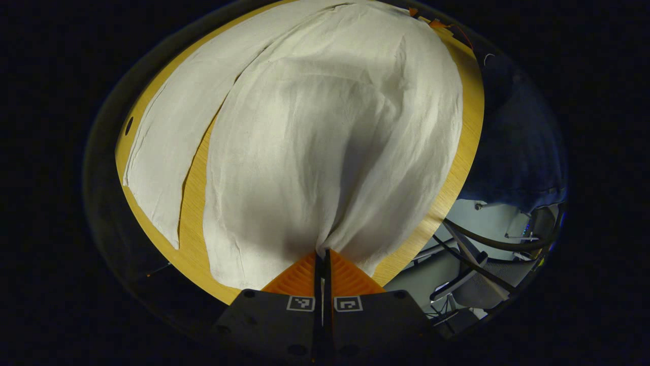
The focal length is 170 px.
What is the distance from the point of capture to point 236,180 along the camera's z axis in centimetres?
13.1

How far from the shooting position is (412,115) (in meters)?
0.118

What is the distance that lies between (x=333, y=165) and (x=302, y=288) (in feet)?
0.343

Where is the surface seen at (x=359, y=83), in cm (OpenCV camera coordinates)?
(3.2, -10.7, 11.9)

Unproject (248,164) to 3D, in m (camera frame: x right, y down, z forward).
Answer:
(-0.066, -0.021, 0.128)

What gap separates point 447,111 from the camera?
11.5 centimetres

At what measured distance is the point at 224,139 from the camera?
0.412ft

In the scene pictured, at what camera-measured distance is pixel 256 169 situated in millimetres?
129

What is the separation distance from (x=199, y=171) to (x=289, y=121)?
0.110m

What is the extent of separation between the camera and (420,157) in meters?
0.124

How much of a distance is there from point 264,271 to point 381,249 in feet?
0.402

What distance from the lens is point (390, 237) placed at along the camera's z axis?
133mm

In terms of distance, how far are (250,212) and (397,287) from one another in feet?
2.550

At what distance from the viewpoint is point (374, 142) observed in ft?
0.411
